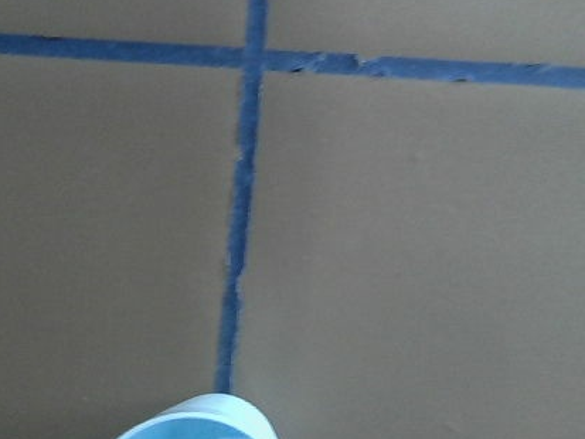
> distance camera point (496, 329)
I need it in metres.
That's 0.304 m.
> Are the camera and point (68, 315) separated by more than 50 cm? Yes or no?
No.
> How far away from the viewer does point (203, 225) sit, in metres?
I'd estimate 0.305 m.
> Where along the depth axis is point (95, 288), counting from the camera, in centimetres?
Depth: 30.3 cm.
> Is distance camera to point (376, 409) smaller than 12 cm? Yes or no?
No.
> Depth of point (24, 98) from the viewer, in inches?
12.1 in, roughly.
